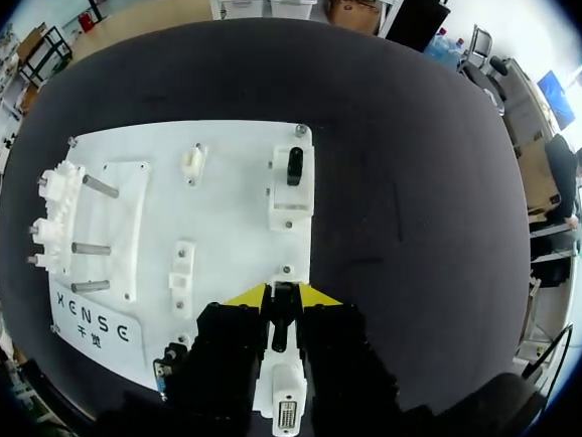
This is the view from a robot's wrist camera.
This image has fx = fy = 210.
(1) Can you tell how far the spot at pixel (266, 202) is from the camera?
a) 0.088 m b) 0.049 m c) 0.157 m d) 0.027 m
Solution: c) 0.157 m
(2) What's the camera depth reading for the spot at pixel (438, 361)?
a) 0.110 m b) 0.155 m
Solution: b) 0.155 m
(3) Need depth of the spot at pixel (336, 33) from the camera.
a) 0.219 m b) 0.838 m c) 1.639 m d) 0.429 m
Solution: a) 0.219 m
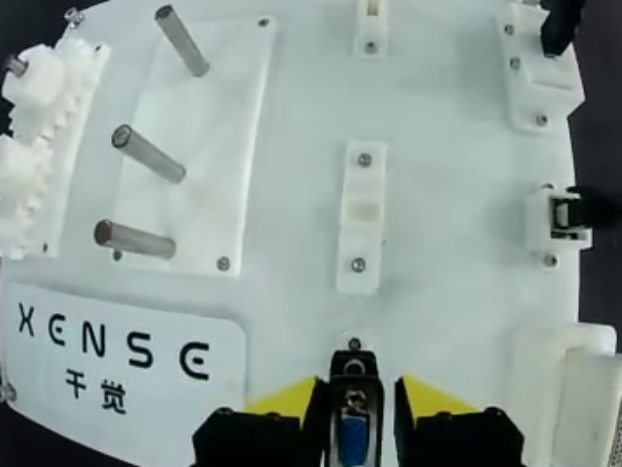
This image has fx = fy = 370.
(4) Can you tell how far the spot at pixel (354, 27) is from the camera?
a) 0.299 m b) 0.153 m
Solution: b) 0.153 m
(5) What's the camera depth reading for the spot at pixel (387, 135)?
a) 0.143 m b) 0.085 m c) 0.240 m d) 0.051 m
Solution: a) 0.143 m
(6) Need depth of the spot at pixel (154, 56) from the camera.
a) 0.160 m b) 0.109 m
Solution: a) 0.160 m
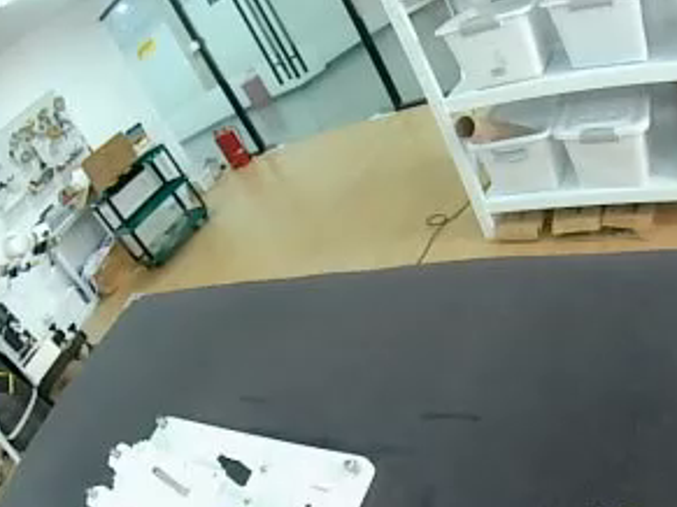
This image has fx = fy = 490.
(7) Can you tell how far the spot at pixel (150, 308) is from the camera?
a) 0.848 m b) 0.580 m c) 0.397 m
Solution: a) 0.848 m
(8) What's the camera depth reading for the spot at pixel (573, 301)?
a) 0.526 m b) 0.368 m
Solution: b) 0.368 m
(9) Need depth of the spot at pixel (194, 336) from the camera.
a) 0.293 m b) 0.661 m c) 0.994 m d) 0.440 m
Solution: b) 0.661 m
